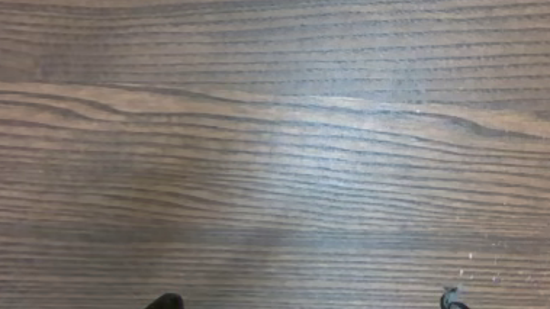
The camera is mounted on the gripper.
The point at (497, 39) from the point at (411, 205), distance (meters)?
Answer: 0.109 meters
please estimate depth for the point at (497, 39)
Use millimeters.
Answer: 262 millimeters
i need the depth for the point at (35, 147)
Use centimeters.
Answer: 24.8 centimeters
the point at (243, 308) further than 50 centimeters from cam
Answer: no
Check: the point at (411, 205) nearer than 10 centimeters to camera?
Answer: no
